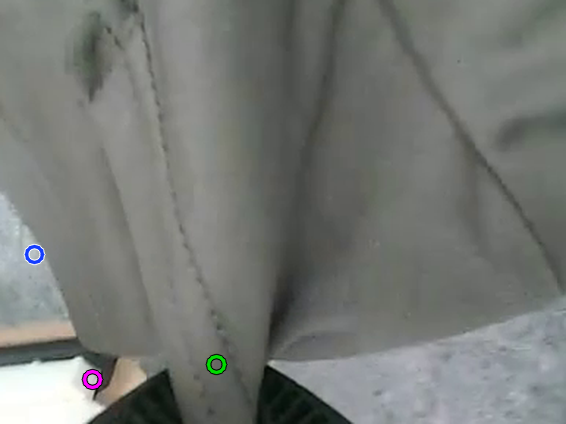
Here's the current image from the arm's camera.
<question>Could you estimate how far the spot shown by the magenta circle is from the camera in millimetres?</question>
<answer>Approx. 225 millimeters</answer>
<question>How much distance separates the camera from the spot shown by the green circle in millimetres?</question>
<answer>Approx. 117 millimeters</answer>
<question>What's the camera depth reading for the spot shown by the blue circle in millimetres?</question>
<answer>Approx. 210 millimeters</answer>
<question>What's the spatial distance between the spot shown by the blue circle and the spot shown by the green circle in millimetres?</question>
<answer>Approx. 116 millimeters</answer>
